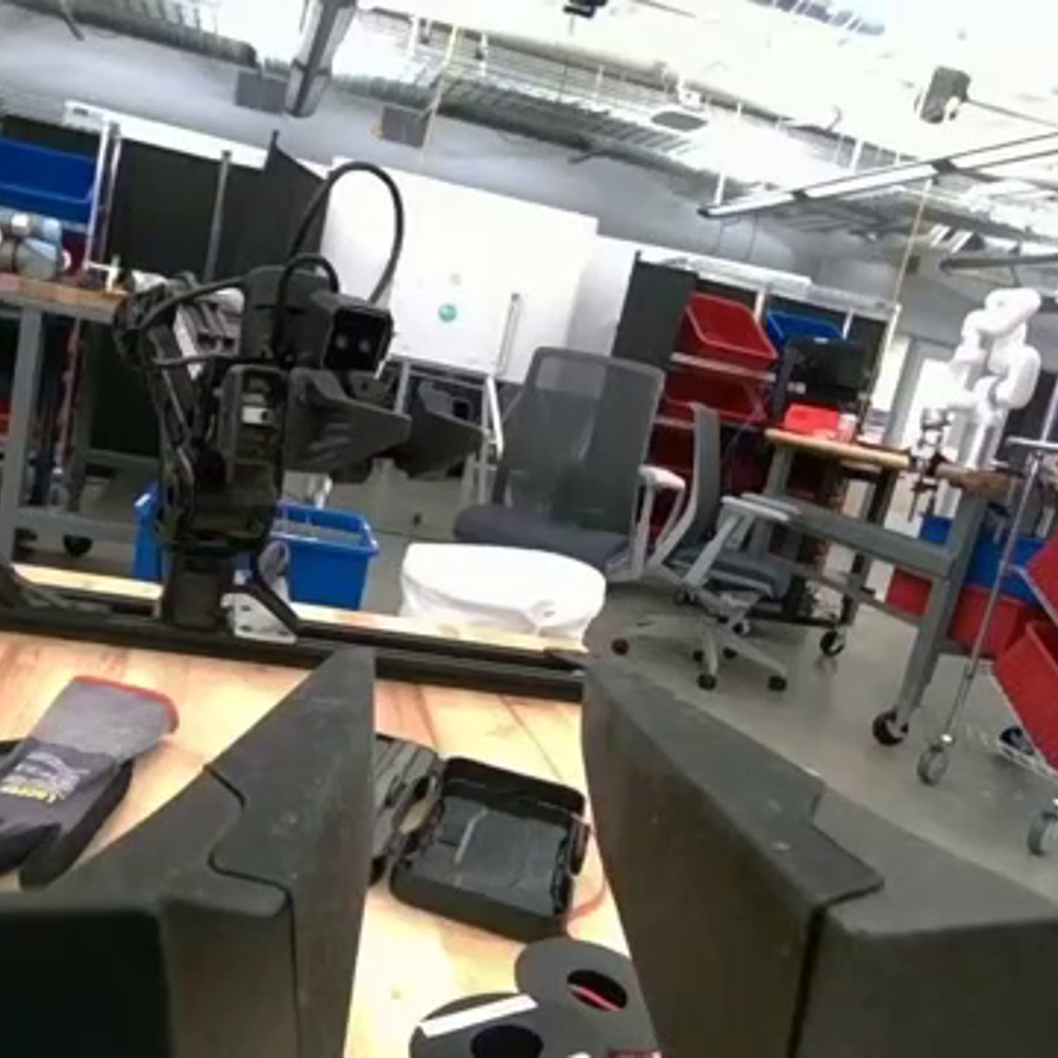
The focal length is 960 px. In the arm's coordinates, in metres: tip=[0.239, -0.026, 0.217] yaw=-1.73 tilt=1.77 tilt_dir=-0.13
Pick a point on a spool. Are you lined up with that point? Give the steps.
Spool: pixel (577, 974)
Spot straight below the gripper: below the image
Offset right in the image ≈ 0.101 m
Offset up in the image ≈ 0.256 m
Image right, in the arm's axes = (cos(yaw), sin(yaw)) = (cos(-1.73), sin(-1.73)) = (-0.159, -0.987)
Image up, in the arm's axes = (-sin(yaw), cos(yaw)) = (0.987, -0.159)
Move = offset right * image right + offset up * image up = 0.101 * (-0.159, -0.987) + 0.256 * (0.987, -0.159) = (0.237, -0.140) m
Target = tip + move = (0.239, -0.026) + (0.237, -0.140) = (0.476, -0.166) m
Length of the move = sqrt(0.237^2 + (-0.140)^2) = 0.275 m
Lined up (within 0.02 m)? 0.275 >= 0.02, so no
